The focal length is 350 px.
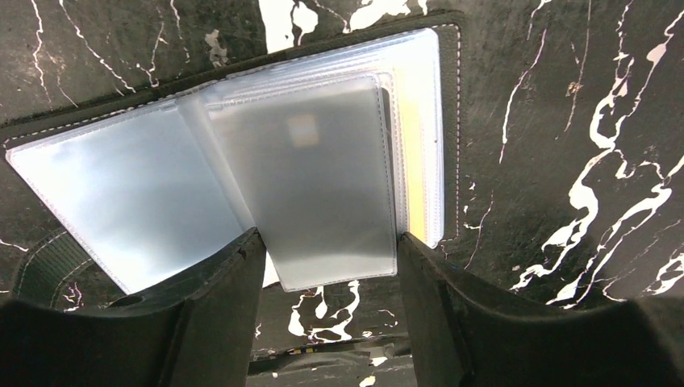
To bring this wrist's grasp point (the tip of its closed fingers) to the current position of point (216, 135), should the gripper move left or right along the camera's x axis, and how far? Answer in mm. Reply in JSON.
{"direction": "left", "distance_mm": 37}

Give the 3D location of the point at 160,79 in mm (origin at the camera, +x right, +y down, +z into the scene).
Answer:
(-56, -38, 111)

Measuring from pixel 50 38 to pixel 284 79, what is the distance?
6.8 centimetres

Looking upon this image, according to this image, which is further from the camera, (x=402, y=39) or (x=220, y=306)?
(x=402, y=39)

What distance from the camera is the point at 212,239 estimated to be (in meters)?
0.147

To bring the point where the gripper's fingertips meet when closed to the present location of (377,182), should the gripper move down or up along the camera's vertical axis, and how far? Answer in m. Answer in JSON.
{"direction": "up", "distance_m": 0.023}

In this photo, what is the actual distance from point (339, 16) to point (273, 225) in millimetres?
78

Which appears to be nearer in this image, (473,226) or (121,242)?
(121,242)

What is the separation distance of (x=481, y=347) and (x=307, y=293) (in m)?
0.135

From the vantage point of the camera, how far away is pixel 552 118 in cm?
14.3

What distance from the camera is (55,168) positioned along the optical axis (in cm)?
12.2

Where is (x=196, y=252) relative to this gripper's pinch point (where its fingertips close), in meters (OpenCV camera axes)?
(-0.058, 0.006, 0.001)

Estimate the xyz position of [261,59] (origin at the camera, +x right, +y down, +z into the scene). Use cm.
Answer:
(-2.4, -4.4, 11.2)

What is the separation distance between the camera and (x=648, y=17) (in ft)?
0.404

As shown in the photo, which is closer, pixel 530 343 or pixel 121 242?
pixel 530 343

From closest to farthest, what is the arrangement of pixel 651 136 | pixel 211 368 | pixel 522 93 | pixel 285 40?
1. pixel 211 368
2. pixel 285 40
3. pixel 522 93
4. pixel 651 136

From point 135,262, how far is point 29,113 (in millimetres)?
69

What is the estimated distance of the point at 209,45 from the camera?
0.352 feet

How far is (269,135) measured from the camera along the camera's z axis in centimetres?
11.6

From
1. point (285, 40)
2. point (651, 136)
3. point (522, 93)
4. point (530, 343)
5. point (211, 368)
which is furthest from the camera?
point (651, 136)

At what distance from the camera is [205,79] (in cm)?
11.3

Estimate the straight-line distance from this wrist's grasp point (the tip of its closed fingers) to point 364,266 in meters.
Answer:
0.021

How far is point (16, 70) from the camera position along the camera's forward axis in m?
0.103

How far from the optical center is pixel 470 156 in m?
0.149

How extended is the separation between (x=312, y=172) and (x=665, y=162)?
17.6 cm

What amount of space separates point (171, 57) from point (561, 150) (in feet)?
0.527

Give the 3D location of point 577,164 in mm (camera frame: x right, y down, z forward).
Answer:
(112, -15, 161)
